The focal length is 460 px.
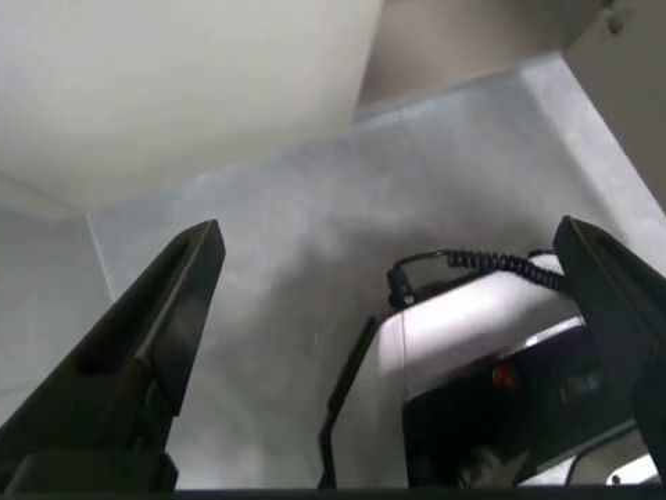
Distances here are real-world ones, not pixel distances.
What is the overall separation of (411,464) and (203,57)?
47.7cm

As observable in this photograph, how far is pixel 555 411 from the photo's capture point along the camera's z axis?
1.646 feet

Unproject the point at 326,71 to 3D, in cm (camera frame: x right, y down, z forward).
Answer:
(-0.6, -19.2, 48.8)

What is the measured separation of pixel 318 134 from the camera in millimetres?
670

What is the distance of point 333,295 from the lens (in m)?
0.743

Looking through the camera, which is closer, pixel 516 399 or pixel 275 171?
pixel 516 399

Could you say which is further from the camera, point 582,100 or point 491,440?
point 582,100

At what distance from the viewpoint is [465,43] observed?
2.158ft

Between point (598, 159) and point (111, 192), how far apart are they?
0.832 meters

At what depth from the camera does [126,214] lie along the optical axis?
705mm

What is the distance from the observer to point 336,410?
57.5 cm

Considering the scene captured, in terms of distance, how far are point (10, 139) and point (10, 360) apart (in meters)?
0.205

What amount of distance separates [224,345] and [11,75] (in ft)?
1.562

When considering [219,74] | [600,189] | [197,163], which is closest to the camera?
[219,74]

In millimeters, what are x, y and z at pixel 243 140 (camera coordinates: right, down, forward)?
(-115, -141, 593)

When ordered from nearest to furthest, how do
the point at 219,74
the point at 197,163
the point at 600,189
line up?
the point at 219,74, the point at 197,163, the point at 600,189

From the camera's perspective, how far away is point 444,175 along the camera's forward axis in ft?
2.605

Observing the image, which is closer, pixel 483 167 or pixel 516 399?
pixel 516 399

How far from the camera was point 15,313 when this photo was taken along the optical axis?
18.51 inches

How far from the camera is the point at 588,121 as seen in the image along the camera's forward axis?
0.841 metres

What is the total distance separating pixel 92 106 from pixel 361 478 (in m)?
0.471

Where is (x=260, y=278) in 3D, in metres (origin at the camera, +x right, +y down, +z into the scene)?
(-0.115, 0.045, 0.728)

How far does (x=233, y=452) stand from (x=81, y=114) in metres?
0.530
